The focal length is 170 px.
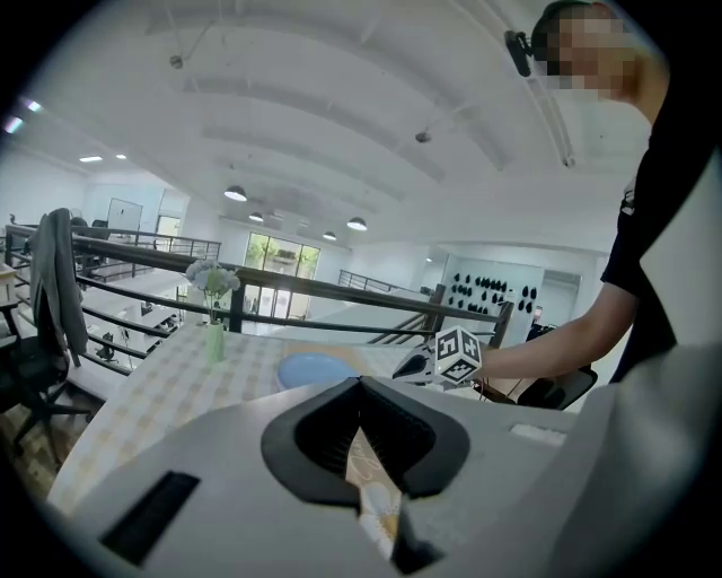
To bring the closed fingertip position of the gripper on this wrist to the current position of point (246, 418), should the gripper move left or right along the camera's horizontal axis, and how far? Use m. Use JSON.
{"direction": "left", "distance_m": 0.055}

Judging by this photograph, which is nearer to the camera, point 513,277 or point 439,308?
point 439,308

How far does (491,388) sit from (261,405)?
3.159 ft

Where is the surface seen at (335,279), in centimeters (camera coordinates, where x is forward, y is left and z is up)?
(608.4, 88.1, 40.8)

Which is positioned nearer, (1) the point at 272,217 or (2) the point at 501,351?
(2) the point at 501,351

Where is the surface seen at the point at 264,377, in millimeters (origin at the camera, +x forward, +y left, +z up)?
(438, 285, -260)

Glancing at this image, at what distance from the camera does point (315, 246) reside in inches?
232.24

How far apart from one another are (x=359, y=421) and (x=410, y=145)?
377.3 cm

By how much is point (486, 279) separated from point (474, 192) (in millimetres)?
2211

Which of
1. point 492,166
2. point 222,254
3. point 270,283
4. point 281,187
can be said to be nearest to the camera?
point 270,283

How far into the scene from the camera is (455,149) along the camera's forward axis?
2.25 m

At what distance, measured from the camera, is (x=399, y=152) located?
274.8 centimetres

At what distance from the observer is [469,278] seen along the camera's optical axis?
4288mm

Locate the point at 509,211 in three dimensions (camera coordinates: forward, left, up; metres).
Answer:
(2.460, -2.844, 1.510)

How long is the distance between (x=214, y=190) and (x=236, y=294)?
6.52m

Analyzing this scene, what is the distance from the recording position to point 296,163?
342.7 cm

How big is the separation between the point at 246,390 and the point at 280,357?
204mm

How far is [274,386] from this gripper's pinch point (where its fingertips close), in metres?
0.45

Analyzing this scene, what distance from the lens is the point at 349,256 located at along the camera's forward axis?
6.05 m

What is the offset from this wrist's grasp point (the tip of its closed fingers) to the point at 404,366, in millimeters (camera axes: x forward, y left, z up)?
(269, -98, -127)

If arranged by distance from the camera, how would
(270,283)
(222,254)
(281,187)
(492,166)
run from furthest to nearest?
(222,254)
(281,187)
(492,166)
(270,283)

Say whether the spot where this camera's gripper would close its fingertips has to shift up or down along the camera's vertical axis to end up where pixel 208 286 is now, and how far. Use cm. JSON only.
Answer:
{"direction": "up", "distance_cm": 6.6}

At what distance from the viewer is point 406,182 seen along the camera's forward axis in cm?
359.7

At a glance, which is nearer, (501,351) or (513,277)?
(501,351)

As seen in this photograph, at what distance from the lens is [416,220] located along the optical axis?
167.06 inches

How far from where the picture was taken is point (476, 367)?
259 mm

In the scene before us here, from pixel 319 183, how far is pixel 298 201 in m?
1.34
